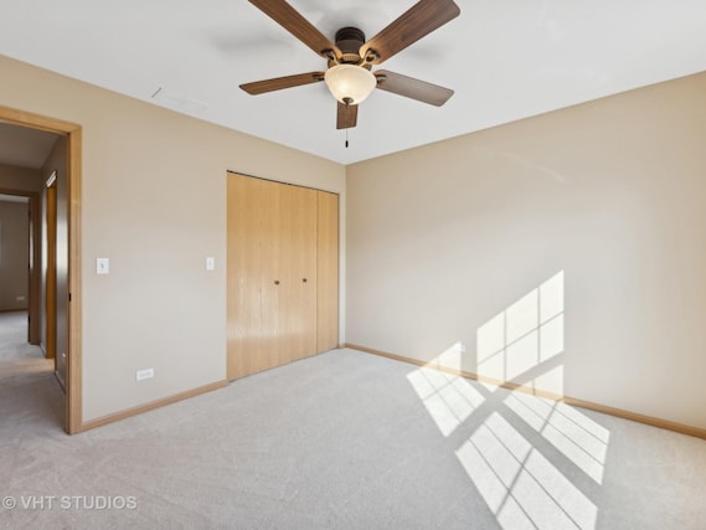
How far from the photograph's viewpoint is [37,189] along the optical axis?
15.6 ft

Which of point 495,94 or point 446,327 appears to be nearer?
point 495,94

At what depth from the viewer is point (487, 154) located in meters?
3.29

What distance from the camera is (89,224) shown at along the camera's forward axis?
97.0 inches

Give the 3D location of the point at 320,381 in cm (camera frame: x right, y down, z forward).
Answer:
(-32, 117, 337)

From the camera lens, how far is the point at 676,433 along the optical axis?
233 centimetres

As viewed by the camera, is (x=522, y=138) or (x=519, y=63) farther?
(x=522, y=138)

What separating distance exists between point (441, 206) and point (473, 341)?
1.46 meters

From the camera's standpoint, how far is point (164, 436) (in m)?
2.34

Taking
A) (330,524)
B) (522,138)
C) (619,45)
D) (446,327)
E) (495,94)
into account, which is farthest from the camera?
(446,327)

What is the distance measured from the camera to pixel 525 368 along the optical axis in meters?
3.04

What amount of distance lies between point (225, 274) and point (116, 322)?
0.96 m

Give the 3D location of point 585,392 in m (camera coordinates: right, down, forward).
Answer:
(1.91, 1.05, 2.74)

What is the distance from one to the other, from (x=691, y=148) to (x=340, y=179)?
339 cm

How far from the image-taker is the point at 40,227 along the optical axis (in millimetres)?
4720

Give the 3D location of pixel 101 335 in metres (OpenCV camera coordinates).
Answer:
(-1.87, 0.53, 2.52)

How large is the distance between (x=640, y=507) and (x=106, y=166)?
3.90 metres

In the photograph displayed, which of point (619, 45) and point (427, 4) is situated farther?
point (619, 45)

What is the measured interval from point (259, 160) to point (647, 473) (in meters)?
3.88

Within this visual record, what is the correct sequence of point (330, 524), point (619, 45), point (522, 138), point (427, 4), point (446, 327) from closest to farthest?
point (427, 4)
point (330, 524)
point (619, 45)
point (522, 138)
point (446, 327)

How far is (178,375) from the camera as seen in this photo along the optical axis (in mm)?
2943

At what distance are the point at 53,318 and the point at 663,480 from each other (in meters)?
5.86

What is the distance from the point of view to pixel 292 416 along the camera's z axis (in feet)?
8.61
